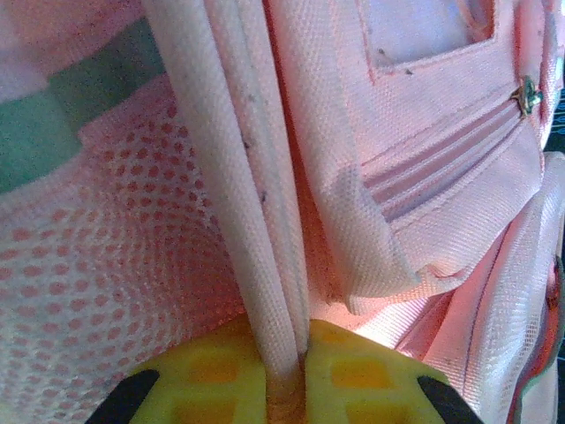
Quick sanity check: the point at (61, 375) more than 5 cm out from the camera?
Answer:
yes
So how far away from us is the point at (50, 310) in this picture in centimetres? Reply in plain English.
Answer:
The point at (50, 310) appears at a camera distance of 6.8 cm.
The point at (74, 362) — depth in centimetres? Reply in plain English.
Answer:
The point at (74, 362) appears at a camera distance of 7.1 cm.
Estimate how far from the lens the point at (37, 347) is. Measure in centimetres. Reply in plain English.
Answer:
The range from the camera to the point at (37, 347) is 6.7 cm.
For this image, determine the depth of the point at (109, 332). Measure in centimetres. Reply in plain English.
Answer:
The depth of the point at (109, 332) is 7.4 cm.
